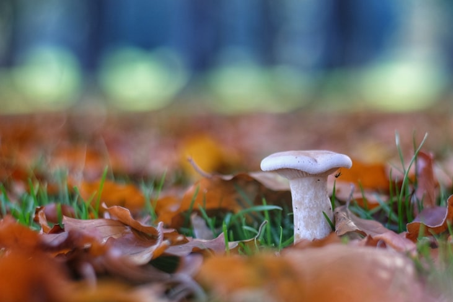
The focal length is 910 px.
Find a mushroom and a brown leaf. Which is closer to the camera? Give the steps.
Mushroom: pixel (307, 187), depth ≈ 54.3 cm
Brown leaf: pixel (223, 196), depth ≈ 62.5 cm
Compare the depths: 54.3 < 62.5
Answer: mushroom
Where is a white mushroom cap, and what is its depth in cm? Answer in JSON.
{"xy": [305, 162], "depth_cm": 51.5}
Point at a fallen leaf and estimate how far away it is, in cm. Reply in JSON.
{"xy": [370, 230], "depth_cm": 55.3}
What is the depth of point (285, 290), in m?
0.422
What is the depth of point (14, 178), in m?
0.774
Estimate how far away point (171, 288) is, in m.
0.478
